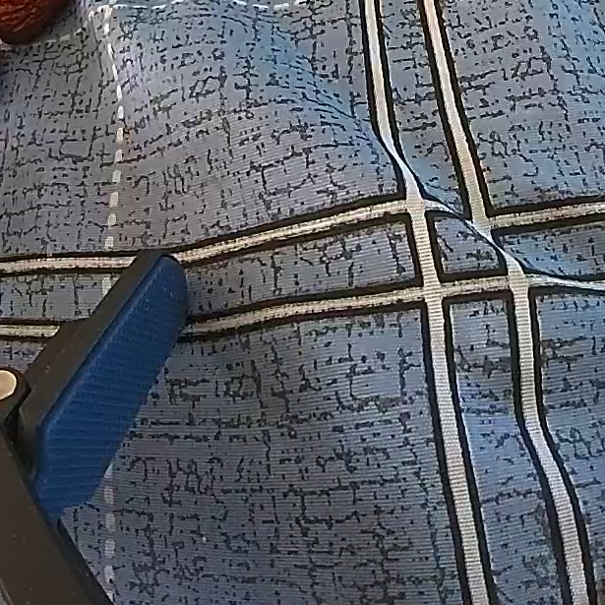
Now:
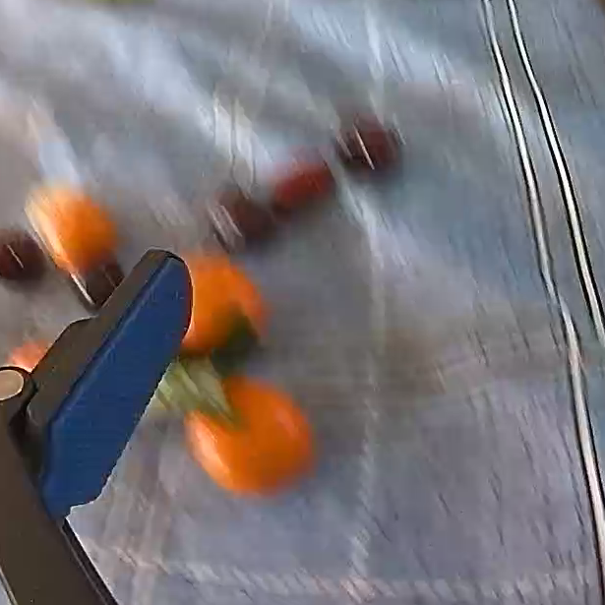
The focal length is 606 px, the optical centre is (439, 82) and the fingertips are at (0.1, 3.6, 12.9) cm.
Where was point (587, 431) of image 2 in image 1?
[453, 420]
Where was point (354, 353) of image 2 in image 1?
[75, 254]
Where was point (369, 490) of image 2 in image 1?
[111, 509]
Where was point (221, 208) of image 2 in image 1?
out of view
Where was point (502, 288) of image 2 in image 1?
[302, 138]
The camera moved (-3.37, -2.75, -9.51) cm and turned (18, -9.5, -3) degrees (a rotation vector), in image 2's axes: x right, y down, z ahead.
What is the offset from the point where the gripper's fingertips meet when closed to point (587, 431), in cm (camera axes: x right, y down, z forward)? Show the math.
Same point in image 1: (453, 420)
Lens distortion: too large to triangulate
Depth ~ 16.1 cm
Right of the camera ~ 4.6 cm
Down from the camera ~ 10.8 cm
From the fingertips = (right, down, depth) - fingertips = (4.6, 10.8, 16.1) - (0.1, 3.6, 12.9) = (4.5, 7.2, 3.2) cm
Would the fingertips close on that exact spot? no
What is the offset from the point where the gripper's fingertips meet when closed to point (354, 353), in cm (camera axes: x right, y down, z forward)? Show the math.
Same point in image 1: (75, 254)
Lens distortion: too large to triangulate
Depth ~ 20.1 cm
Right of the camera ~ -3.0 cm
Down from the camera ~ 9.8 cm
From the fingertips = (right, down, depth) - fingertips = (-3.0, 9.8, 20.1) - (0.1, 3.6, 12.9) = (-3.1, 6.2, 7.2) cm
Would the fingertips close on that exact spot? no
